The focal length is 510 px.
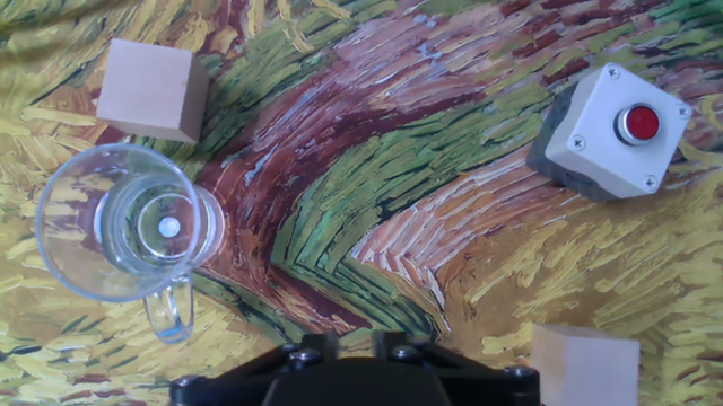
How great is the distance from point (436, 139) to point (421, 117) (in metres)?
0.023

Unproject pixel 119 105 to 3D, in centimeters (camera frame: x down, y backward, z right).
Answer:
(-6.7, -36.7, -17.5)

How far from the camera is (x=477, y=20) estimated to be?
45.6 cm

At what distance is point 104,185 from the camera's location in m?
0.339

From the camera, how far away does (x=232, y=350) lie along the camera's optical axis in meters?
0.416

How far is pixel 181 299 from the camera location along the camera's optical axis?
41.5cm

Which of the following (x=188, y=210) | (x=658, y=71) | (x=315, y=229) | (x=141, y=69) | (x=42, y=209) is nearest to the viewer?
(x=42, y=209)

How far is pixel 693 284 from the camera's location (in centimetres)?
45.1

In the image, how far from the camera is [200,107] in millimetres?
413

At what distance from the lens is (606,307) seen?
44.4 cm

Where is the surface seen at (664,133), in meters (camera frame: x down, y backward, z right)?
(-0.048, -0.376, 0.220)

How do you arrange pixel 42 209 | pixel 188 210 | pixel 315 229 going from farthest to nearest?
pixel 315 229 → pixel 188 210 → pixel 42 209

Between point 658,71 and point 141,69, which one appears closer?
point 141,69

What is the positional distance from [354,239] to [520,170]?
0.157 meters

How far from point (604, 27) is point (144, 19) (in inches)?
15.86

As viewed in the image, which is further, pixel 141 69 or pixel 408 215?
pixel 408 215

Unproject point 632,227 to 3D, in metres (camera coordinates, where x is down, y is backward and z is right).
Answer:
(0.025, -0.451, 0.235)

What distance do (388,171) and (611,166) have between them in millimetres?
172

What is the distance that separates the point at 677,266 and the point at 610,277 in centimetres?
6.2

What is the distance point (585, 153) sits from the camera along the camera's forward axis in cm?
37.1

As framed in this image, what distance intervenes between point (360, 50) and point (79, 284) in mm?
284

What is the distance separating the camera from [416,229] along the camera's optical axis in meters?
0.436

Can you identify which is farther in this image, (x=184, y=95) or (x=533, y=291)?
(x=533, y=291)
